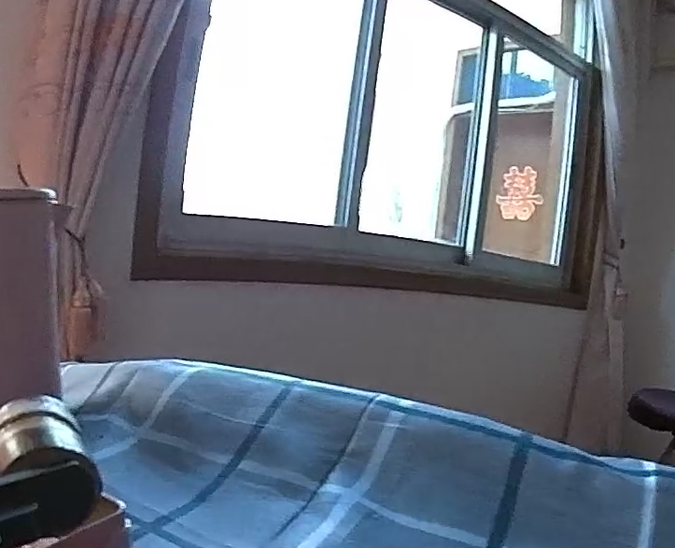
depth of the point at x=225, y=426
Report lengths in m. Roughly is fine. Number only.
0.46
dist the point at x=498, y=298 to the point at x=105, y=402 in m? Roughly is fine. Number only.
1.68
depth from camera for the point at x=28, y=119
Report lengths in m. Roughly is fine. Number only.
1.02
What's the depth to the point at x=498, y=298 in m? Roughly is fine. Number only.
1.99
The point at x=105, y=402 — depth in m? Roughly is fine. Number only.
0.52
